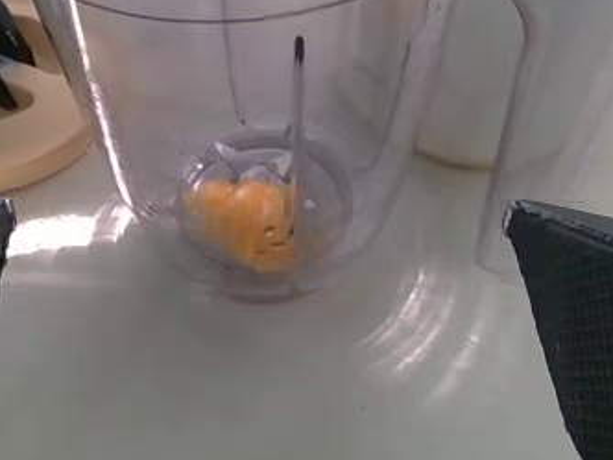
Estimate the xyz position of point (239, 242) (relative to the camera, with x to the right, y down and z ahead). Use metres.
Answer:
(-0.026, 0.005, 0.283)

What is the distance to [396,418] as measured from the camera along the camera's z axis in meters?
0.267

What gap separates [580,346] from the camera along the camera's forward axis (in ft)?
0.291

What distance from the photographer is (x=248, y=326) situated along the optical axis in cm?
28.7

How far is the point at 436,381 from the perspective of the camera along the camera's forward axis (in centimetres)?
27.6

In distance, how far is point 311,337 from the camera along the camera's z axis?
0.936 ft

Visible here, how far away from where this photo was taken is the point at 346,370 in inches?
10.94

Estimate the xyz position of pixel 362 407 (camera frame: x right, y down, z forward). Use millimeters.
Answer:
(19, 62, 270)

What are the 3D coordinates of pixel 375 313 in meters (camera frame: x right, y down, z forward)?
(0.026, 0.032, 0.291)

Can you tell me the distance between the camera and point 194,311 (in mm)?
291

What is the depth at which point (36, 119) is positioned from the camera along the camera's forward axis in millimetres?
333

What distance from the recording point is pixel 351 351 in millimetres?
282
